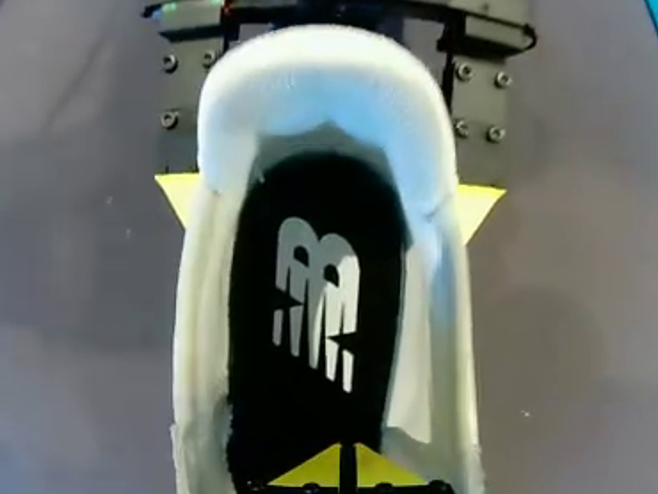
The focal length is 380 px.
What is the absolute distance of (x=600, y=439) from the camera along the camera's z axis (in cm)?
15.8

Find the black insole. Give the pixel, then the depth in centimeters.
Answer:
(315,299), 12.4 centimeters

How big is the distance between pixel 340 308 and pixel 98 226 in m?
0.136

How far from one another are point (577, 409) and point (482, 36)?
0.623ft

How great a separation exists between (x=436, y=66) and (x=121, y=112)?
0.550 ft

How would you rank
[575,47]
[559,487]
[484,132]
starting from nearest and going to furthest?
[484,132]
[559,487]
[575,47]

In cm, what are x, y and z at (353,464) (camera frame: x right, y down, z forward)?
(0.6, 5.9, 8.9)

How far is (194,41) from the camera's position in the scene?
4.21 inches

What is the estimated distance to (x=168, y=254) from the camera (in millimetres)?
167

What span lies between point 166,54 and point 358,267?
0.100 m

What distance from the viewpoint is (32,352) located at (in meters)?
0.163

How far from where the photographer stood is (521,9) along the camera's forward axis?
9.3 centimetres

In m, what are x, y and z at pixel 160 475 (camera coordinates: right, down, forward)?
(-0.093, 0.117, 0.157)

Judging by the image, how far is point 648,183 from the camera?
171 millimetres

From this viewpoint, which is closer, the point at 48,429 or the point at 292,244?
the point at 292,244

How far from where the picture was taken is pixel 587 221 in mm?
169

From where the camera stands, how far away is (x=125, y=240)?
16.8cm

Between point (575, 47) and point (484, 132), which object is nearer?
point (484, 132)
